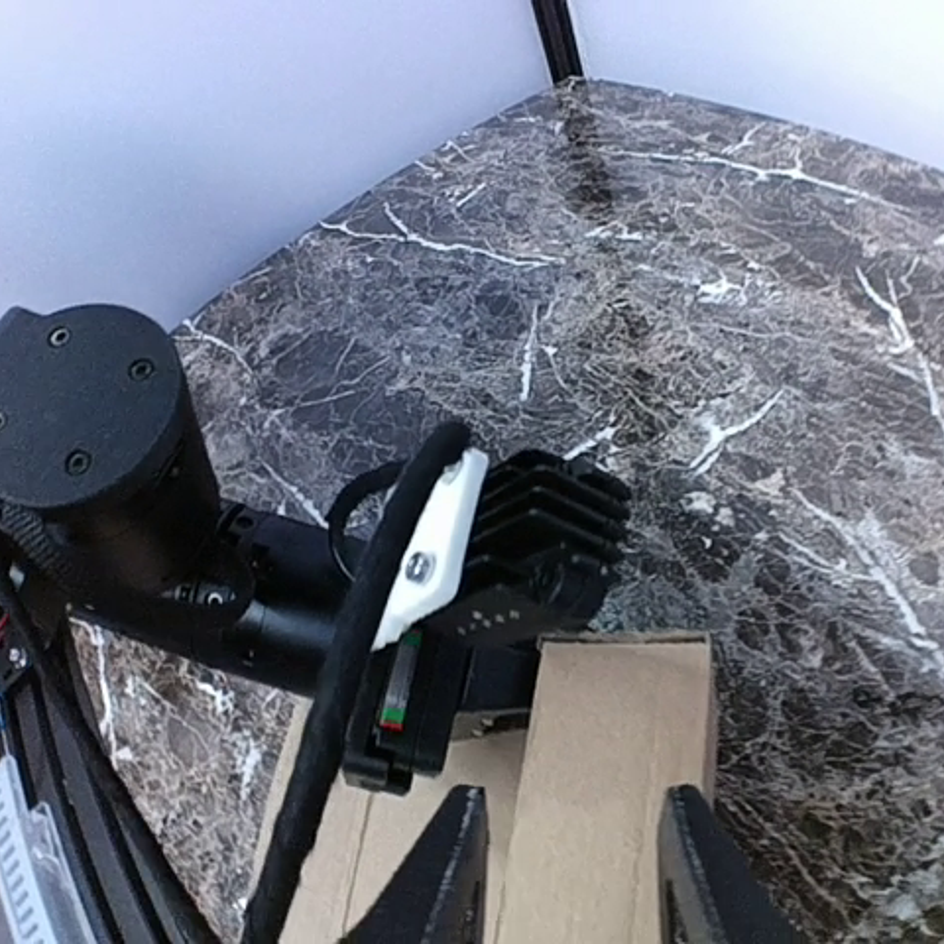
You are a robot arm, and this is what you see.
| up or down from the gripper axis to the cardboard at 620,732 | Down |
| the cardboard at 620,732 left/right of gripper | Right |
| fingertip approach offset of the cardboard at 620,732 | 2.5 inches |
